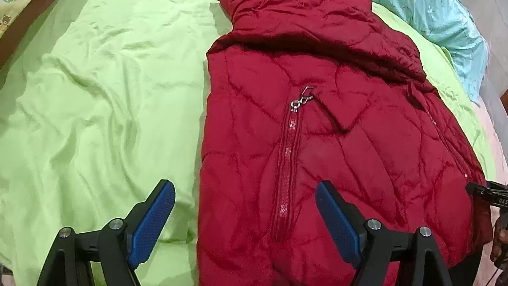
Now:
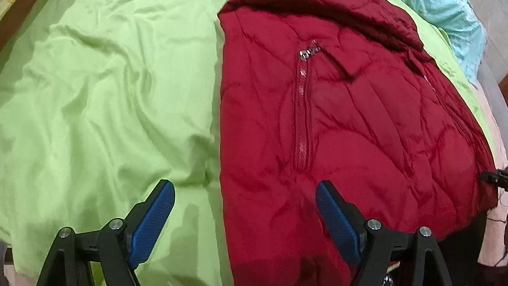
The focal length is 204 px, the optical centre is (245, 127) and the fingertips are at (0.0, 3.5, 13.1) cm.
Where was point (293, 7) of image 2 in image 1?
[287, 45]
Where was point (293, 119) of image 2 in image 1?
[275, 185]
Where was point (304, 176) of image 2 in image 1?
[281, 246]
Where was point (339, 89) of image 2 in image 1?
[330, 145]
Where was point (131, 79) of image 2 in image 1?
[116, 129]
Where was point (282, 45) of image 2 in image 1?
[271, 94]
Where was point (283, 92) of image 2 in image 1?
[267, 154]
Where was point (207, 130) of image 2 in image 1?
[189, 193]
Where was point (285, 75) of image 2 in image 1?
[272, 133]
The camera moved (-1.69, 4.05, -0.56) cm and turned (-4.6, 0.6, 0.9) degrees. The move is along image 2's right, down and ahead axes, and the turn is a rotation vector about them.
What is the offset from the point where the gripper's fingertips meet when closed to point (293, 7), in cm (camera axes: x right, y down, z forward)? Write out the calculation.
In image 1: (287, 45)
Lens distortion: too large to triangulate
Depth by eye: about 23.8 cm
Right of the camera: about 6.6 cm
Down from the camera: about -16.5 cm
Offset = (right, down, depth) - fingertips = (6.6, -16.5, 23.8) - (0.0, 3.5, 13.1) = (6.6, -20.0, 10.7) cm
If I closed now, would that point be between the fingertips? no
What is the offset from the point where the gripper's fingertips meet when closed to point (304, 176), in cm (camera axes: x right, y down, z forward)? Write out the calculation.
In image 1: (281, 246)
Lens distortion: too large to triangulate
Depth by eye: about 14.4 cm
Right of the camera: about 4.4 cm
Down from the camera: about 3.6 cm
Offset = (right, down, depth) - fingertips = (4.4, 3.6, 14.4) - (0.0, 3.5, 13.1) = (4.4, 0.1, 1.3) cm
If I closed now, would that point be between the fingertips? maybe
